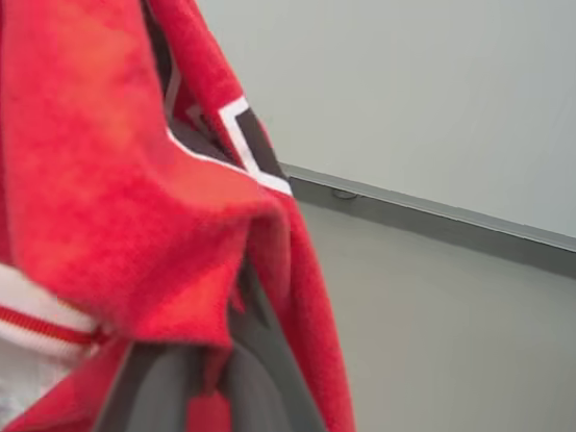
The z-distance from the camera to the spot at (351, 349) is 24.5 in.
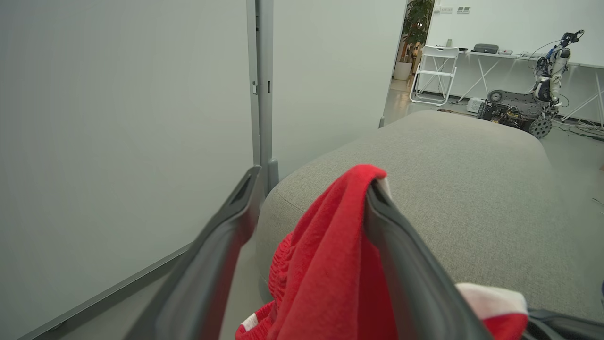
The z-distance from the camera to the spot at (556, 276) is 11.2 in.
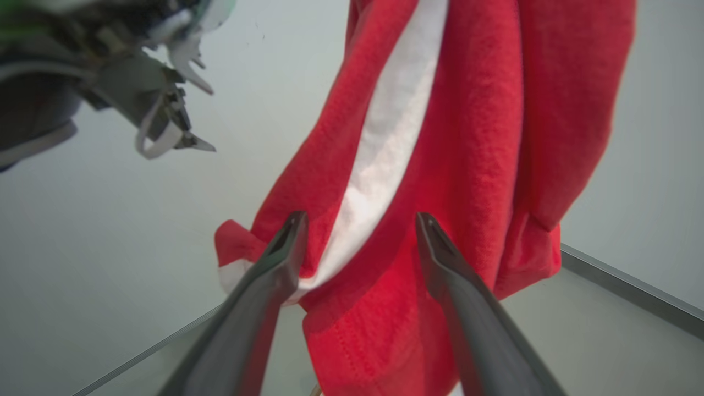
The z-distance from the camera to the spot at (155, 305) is 18.1 in.
